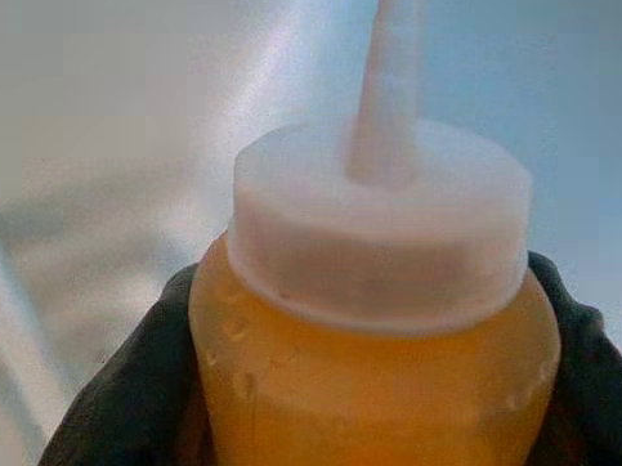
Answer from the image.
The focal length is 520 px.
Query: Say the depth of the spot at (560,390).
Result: roughly 6.0 cm
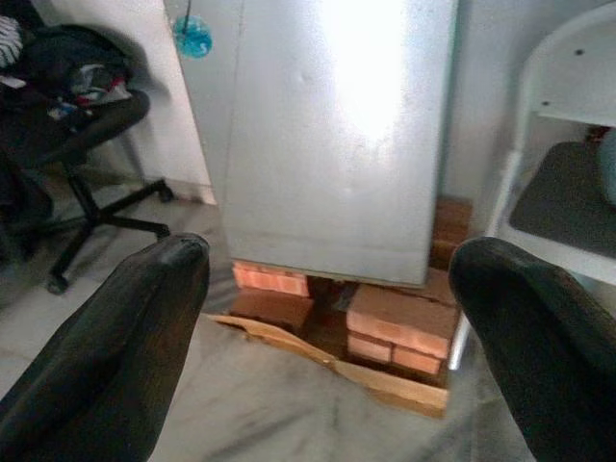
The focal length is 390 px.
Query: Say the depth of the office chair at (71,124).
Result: roughly 102.2 cm
